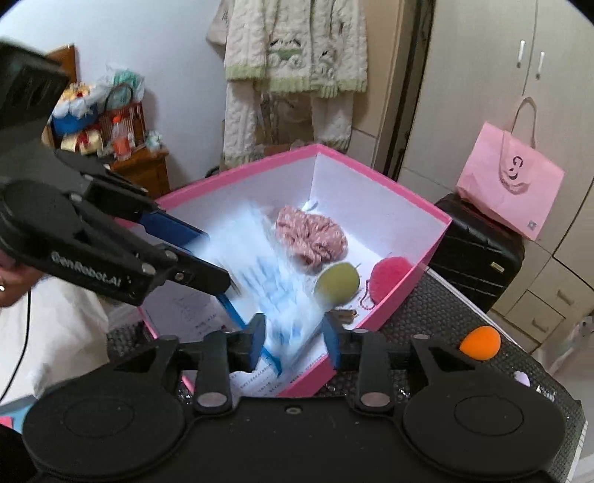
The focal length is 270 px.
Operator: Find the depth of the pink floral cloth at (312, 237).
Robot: 32 centimetres
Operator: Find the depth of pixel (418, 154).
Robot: 90 centimetres
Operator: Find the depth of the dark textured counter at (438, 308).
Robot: 32 centimetres
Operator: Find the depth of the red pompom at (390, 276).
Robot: 29 centimetres
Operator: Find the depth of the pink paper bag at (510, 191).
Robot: 62 centimetres
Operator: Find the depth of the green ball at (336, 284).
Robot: 29 centimetres
